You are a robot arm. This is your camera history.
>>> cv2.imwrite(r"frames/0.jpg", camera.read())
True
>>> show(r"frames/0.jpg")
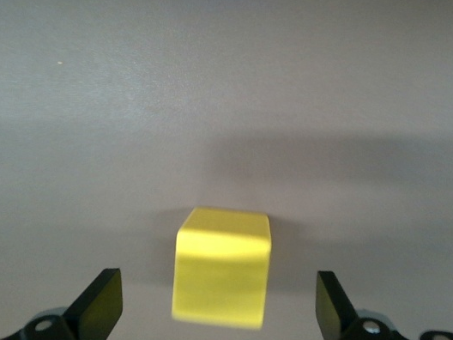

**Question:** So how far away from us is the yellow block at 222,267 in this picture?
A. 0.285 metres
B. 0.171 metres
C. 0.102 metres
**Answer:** B

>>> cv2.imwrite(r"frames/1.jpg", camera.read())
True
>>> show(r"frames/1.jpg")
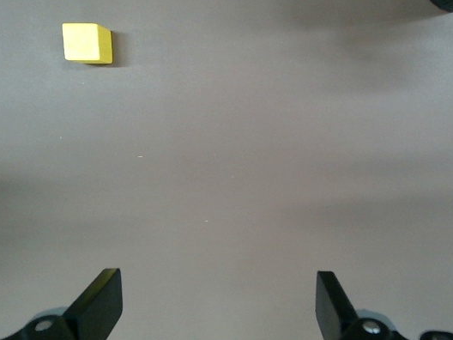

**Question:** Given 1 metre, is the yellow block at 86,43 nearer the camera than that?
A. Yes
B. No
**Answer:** A

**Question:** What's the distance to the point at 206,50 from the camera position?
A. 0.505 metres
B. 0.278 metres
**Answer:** A

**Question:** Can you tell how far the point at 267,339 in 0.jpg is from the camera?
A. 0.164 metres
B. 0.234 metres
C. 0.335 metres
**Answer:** B

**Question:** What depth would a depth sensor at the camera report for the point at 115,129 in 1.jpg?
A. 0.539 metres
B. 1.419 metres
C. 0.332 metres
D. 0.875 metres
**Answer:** A

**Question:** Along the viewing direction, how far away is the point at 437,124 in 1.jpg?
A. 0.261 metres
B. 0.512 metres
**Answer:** B

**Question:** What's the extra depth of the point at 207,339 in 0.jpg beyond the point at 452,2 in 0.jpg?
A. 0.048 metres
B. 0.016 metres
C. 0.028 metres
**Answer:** A

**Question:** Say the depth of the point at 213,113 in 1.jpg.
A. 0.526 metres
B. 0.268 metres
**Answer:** A

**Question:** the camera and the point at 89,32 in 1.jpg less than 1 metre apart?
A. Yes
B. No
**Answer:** A

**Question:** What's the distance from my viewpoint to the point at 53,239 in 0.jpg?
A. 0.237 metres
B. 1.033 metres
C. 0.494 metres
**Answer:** A

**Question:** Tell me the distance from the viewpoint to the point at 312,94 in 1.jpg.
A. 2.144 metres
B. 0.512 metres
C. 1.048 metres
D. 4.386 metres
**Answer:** B

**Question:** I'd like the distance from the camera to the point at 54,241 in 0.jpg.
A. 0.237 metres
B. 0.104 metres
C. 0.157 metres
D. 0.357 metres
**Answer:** A

